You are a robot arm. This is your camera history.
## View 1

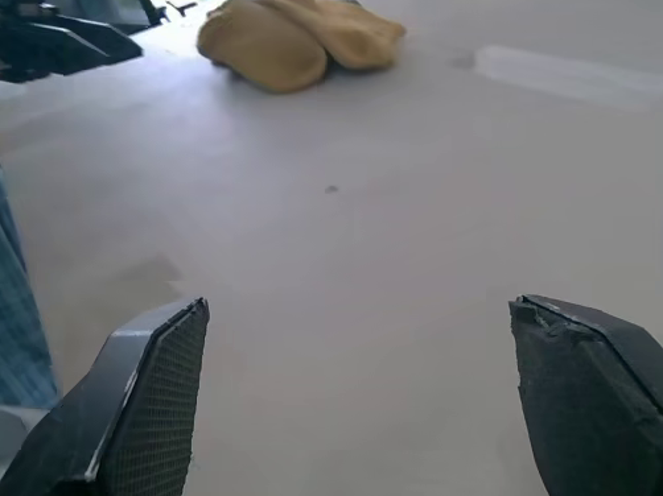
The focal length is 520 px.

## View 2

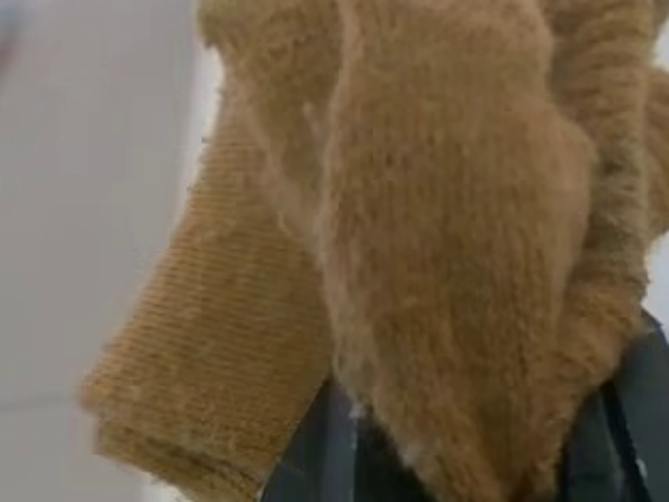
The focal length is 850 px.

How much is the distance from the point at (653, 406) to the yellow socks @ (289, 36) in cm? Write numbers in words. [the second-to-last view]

forty-seven centimetres

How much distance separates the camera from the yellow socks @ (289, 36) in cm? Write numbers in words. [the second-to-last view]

forty-eight centimetres

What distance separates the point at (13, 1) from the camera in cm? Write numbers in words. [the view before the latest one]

thirty-eight centimetres

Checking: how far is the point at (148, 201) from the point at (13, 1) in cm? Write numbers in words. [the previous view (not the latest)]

twenty centimetres

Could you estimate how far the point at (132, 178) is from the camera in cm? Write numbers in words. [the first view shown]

thirty-eight centimetres

